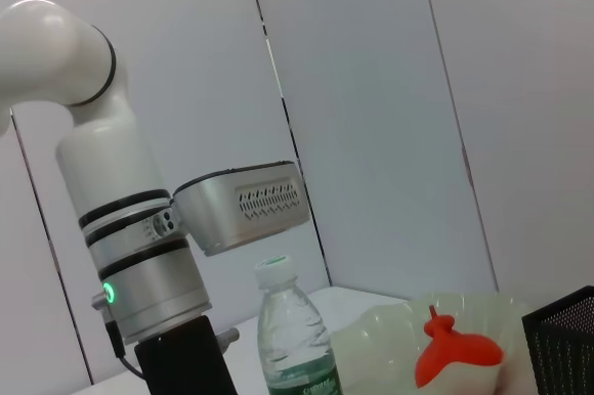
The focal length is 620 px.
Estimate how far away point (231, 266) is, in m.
1.00
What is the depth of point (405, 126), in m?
0.80
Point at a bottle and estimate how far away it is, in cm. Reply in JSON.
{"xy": [298, 345], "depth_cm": 50.0}
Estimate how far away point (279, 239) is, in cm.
104.5
